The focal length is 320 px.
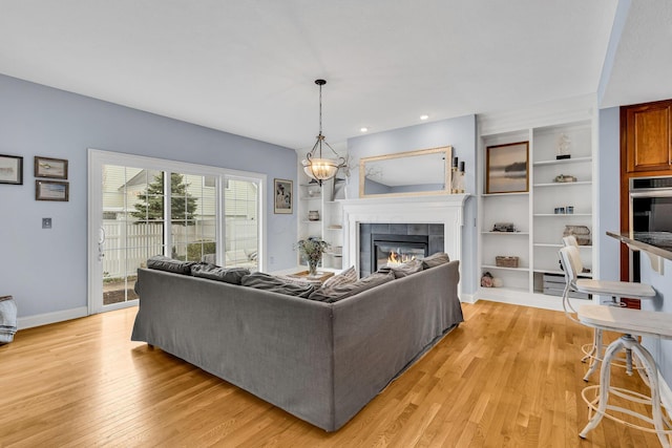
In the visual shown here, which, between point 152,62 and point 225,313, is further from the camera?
point 152,62

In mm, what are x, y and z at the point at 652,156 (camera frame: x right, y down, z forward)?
(3417, -725, 3482)

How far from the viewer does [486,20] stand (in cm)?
246

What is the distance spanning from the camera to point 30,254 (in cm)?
354

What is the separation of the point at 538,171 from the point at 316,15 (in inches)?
149

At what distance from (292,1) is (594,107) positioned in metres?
3.79

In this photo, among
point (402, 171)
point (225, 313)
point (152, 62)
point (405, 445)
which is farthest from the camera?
point (402, 171)

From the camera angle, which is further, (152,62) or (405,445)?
(152,62)

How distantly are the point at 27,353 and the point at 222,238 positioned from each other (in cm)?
288

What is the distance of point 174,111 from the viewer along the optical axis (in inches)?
177

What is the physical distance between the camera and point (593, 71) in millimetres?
3312

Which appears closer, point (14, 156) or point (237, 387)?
point (237, 387)

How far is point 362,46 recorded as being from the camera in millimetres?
2809

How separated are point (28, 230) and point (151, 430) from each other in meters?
3.08

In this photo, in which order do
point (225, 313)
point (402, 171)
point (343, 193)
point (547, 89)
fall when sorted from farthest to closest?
point (343, 193) → point (402, 171) → point (547, 89) → point (225, 313)

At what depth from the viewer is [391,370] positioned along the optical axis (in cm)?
234

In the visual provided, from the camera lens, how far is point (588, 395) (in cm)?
221

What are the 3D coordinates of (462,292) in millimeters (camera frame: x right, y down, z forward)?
(1849, 997, 4715)

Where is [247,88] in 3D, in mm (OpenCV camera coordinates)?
(-1021, -1559, 3713)

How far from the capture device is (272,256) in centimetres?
638

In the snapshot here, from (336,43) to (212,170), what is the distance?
3.34 meters

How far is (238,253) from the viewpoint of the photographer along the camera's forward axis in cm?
584

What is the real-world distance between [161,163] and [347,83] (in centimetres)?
294
